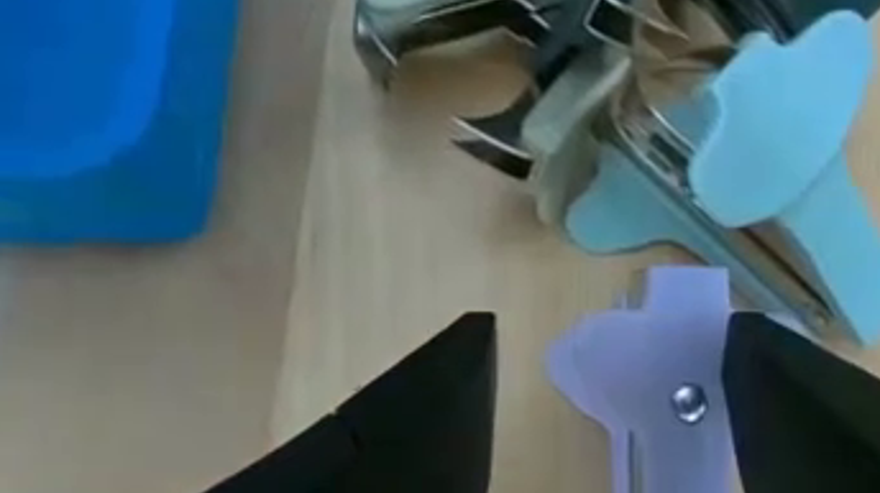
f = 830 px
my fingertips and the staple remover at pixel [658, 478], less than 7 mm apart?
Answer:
Nope.
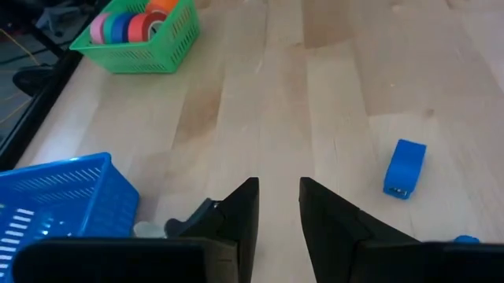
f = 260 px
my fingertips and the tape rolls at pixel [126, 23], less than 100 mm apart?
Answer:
Nope.
